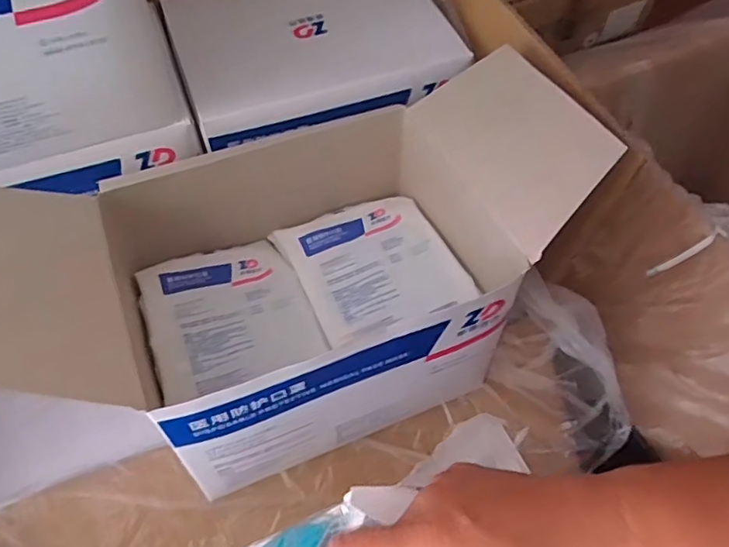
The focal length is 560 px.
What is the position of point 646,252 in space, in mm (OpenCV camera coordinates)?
(321, -23, 650)

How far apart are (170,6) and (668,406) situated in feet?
2.176

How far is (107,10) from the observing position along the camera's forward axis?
37.4 centimetres

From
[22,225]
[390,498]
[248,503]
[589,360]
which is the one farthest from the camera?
[589,360]

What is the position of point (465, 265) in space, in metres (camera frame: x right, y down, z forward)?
(0.085, -0.007, 0.481)

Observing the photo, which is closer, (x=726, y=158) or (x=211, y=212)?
(x=211, y=212)

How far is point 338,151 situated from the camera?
20.53 inches

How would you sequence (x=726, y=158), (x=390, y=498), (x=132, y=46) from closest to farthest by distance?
(x=390, y=498) < (x=132, y=46) < (x=726, y=158)

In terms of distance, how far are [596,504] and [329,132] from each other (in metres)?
0.380

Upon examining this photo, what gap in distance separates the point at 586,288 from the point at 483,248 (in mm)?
265

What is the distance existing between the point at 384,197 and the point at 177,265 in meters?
0.202

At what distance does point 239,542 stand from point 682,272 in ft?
1.731

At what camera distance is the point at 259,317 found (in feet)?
1.511

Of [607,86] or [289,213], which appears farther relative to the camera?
[607,86]

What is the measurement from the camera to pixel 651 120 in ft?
3.435

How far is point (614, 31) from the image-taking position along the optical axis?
98.4cm

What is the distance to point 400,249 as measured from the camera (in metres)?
0.498

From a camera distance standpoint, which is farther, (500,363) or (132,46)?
(500,363)

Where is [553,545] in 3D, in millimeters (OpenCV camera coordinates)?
(73, 106, 220)

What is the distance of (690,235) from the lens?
62.3 cm

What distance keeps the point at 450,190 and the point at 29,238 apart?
309mm

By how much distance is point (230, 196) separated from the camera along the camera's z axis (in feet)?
1.664

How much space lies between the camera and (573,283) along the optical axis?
65.8cm
